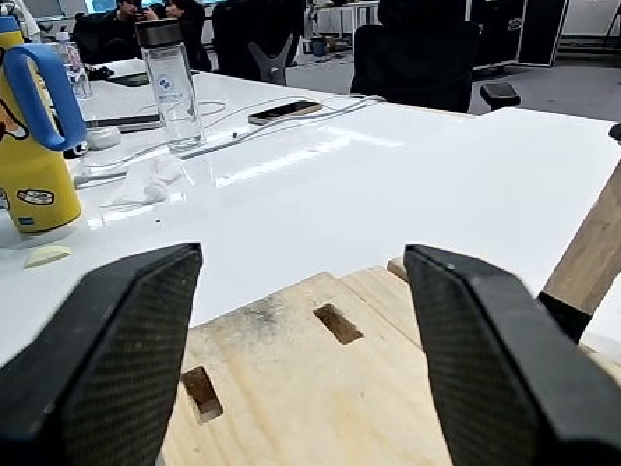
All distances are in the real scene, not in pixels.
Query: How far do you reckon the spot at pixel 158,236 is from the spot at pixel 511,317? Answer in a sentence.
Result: I get 0.396 meters.
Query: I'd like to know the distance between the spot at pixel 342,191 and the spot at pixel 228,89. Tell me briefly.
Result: roughly 0.741 meters
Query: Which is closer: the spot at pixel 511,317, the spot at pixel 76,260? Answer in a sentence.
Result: The spot at pixel 511,317 is in front.
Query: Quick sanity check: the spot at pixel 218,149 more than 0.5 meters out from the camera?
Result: Yes
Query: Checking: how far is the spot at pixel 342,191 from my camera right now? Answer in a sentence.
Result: The camera is 0.467 meters from the spot at pixel 342,191.
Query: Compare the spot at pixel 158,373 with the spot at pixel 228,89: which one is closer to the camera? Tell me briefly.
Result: The spot at pixel 158,373, I think.
